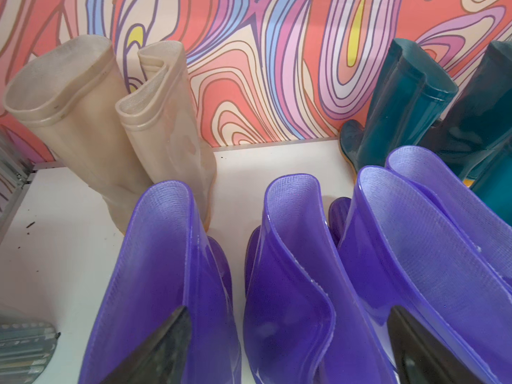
* **lateral gap from the fingertips to the beige boot near [61, 94] (centimetres; count right as positive):** -22
* **the beige boot near [61, 94] vertical alignment error from the gripper axis, hand camera (centimetres; use signs: + is down):** -6
* **forward end effector travel left to the beige boot near [61, 94] (centimetres):** 18
